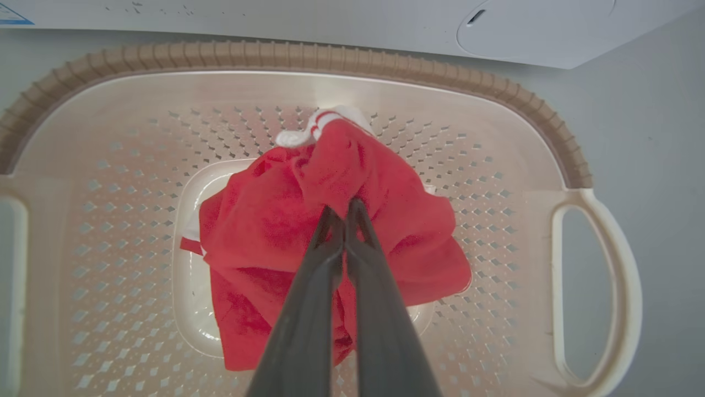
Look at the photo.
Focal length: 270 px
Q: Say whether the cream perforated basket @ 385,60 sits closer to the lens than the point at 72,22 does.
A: Yep
